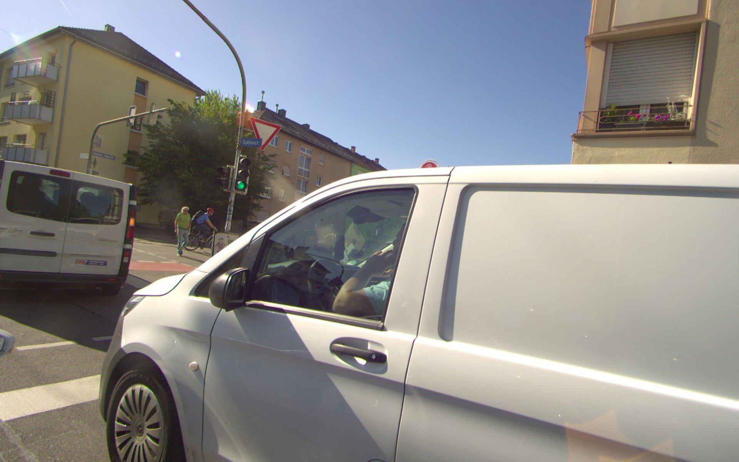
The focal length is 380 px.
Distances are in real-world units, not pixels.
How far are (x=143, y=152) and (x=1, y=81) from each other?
577 inches

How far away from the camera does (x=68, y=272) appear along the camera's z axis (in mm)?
5703

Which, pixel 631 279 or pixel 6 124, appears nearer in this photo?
pixel 631 279

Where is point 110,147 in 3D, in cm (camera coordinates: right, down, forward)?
(-1944, -672, 2832)

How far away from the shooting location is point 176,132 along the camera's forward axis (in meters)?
26.3

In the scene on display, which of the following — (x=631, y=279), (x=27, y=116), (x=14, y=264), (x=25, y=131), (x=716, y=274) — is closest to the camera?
(x=716, y=274)

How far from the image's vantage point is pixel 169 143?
88.8ft

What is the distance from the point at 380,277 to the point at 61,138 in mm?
31545

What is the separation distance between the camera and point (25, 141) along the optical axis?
28439mm

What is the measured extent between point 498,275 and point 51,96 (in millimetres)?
34178

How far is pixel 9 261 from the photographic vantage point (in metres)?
5.24

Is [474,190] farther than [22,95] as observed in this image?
No

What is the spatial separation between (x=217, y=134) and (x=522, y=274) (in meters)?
30.0

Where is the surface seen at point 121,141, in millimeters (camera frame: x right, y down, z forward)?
(-18997, -7343, 28885)

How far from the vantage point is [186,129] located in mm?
26310

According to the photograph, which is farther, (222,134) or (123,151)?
(123,151)

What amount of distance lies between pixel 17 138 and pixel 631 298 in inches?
1619

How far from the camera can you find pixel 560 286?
1411 millimetres

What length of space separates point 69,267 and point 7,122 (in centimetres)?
3707

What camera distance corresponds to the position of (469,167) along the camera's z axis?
131cm

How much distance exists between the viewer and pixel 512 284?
1502 millimetres

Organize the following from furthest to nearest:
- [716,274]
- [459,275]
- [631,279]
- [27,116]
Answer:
1. [27,116]
2. [459,275]
3. [631,279]
4. [716,274]

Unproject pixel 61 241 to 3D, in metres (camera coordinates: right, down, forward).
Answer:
(-4.57, 0.00, 5.59)
